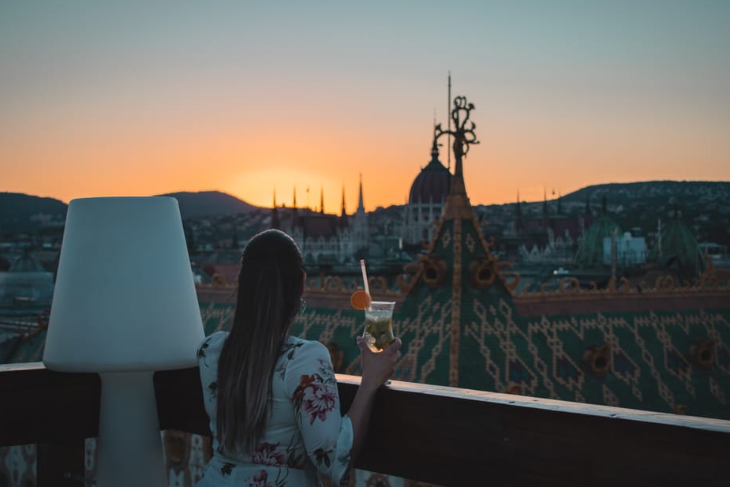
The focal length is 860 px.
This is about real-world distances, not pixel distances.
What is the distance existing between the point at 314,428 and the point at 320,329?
46.8 feet

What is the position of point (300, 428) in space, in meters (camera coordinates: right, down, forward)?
(-0.21, 0.61, 2.84)

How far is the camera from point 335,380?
9.50 feet

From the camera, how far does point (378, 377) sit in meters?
3.02

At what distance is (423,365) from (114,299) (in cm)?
1125

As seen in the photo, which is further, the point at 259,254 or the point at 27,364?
the point at 27,364

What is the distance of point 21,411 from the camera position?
389 centimetres

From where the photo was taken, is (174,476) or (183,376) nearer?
(183,376)

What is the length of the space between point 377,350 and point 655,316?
1572 centimetres

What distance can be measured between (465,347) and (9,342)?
53.2 ft

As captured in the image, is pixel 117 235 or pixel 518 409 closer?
pixel 518 409

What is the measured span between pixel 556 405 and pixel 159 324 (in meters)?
1.83

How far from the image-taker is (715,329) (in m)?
18.4

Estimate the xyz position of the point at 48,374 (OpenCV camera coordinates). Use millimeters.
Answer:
(-1437, 595, 3931)

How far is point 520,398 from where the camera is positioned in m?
2.94

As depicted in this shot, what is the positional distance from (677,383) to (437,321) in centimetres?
523

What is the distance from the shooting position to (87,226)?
3.84 metres

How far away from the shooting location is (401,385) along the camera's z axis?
3.16 m

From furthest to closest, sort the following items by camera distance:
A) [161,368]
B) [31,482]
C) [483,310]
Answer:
[483,310] → [31,482] → [161,368]

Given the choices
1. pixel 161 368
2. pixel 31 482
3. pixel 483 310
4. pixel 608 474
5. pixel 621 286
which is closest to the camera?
pixel 608 474

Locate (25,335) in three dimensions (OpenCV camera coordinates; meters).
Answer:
(-8.45, 2.30, 21.56)

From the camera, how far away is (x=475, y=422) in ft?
9.70

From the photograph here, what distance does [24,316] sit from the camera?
2150 inches
